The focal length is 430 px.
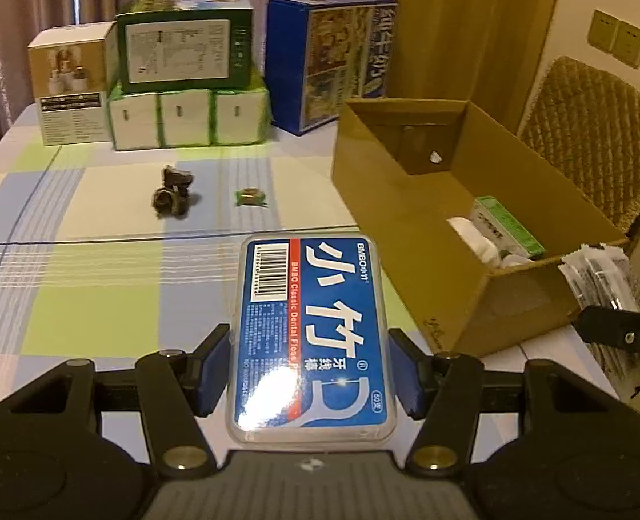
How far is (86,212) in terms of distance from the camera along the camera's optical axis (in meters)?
0.51

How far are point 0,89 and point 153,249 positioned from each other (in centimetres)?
148.1

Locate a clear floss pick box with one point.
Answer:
(311,327)

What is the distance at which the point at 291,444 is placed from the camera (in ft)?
0.39

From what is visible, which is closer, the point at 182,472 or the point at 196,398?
the point at 182,472

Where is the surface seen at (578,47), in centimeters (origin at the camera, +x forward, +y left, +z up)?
(81.8, -64.4, 51.2)

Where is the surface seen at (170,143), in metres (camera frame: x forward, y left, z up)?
(0.635, 0.239, 0.184)

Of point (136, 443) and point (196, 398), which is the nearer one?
point (196, 398)

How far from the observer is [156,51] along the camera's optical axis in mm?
531

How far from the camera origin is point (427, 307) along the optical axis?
40.6 cm

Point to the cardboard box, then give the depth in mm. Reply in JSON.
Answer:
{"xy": [437, 240], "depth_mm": 370}

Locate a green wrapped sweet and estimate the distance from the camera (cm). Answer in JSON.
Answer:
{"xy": [251, 195], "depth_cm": 55.4}

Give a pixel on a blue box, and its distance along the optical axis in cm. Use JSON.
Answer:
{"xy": [331, 58], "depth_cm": 66.1}

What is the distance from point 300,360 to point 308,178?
0.51m

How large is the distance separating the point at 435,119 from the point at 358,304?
52.1 centimetres

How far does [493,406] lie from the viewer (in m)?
0.09

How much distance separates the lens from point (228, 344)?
0.14 m

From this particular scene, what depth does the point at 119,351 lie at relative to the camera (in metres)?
0.37

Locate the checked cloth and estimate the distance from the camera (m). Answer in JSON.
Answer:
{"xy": [82, 270], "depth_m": 0.436}

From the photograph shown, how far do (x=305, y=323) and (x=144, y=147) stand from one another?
0.59m

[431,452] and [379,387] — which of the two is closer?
[431,452]

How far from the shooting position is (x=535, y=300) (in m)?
0.37
